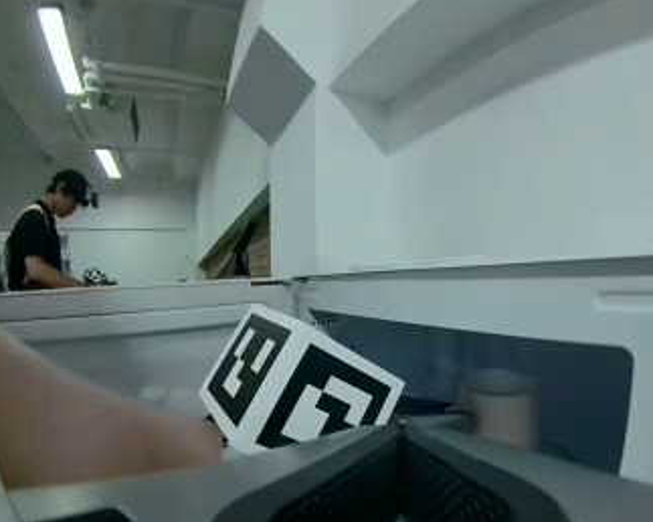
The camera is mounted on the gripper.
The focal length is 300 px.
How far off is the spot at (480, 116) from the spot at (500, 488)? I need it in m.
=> Best guess: 0.595 metres.
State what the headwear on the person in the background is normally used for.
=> covering or shading the head
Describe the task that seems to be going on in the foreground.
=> handling a cube with black-and-white markers
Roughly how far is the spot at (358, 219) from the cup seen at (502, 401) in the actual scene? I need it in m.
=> Roughly 0.549 metres.
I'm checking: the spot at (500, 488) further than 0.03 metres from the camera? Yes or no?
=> yes
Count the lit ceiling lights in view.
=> There are two lit ceiling lights.
